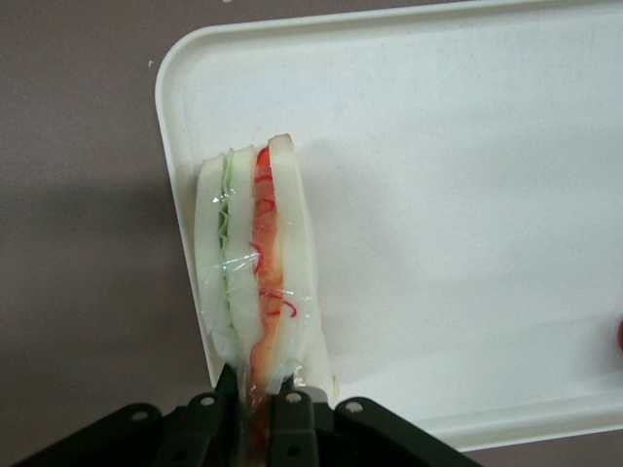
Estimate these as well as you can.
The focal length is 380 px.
Input: Let me know the depth of the point at <362, 347>. Round it.
Output: 9 inches
Input: nearer the camera? the sandwich near <255, 268> or the cream tray near <458, 195>
Output: the sandwich
Input: Say the depth of the point at <546, 143>. Round it.
Output: 9 inches
Input: What's the depth of the point at <560, 57> in this frame? Round it.
Output: 8 inches
Input: Camera-to-point at <436, 130> range? Round it.
Output: 8 inches
Input: how far away is the point at <305, 170> from the camera in this shot
Round it.
Output: 8 inches
